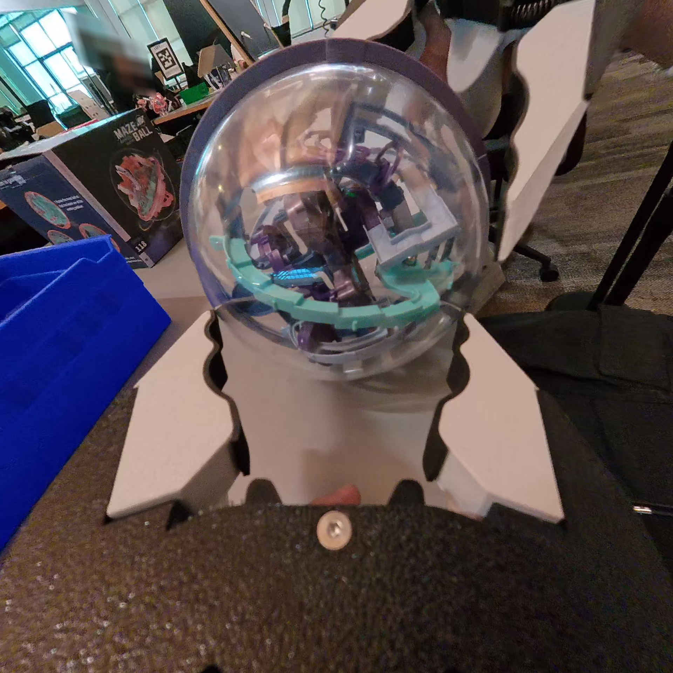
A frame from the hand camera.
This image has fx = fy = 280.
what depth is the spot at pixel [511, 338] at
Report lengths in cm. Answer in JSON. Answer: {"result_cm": 28}
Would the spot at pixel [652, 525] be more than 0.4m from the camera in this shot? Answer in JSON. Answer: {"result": false}
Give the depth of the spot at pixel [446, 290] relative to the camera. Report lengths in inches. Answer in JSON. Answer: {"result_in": 4}
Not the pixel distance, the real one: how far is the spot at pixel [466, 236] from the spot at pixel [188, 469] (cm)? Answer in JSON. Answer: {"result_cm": 12}
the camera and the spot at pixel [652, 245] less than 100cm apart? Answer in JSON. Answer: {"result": true}
